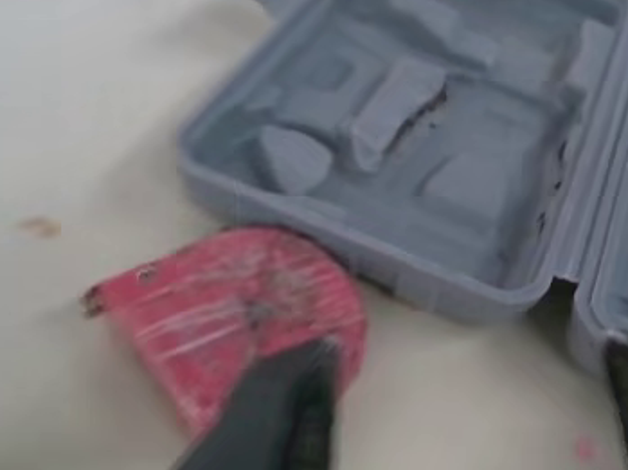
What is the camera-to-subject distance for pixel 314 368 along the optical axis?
0.083m

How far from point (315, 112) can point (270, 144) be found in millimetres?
23

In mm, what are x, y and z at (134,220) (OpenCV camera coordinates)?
(-52, -4, 220)

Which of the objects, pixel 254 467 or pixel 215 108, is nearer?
pixel 254 467

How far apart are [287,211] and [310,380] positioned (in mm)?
130

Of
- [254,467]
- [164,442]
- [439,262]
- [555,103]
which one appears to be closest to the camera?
[254,467]

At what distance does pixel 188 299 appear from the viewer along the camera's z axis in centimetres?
19.1

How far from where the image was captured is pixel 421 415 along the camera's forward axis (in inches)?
7.21

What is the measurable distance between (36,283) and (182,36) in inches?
4.77

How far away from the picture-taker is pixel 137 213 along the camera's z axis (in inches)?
8.74

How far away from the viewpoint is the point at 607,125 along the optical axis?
247mm

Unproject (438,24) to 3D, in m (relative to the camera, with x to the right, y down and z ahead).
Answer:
(0.052, -0.086, 0.292)

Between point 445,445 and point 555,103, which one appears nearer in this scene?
point 445,445

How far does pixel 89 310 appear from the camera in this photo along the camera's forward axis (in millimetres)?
197

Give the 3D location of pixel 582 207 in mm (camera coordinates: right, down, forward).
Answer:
(87, -9, 220)

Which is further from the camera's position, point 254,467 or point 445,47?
point 445,47

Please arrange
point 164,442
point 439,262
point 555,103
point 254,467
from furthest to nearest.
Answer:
point 555,103 → point 439,262 → point 164,442 → point 254,467

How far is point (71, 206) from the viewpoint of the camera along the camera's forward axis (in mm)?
223

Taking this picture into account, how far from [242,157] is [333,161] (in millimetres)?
30

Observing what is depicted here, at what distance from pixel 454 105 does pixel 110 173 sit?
0.125 meters

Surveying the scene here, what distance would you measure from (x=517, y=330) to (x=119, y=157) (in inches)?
5.36

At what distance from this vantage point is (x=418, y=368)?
19.2 cm

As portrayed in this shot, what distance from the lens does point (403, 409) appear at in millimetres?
184
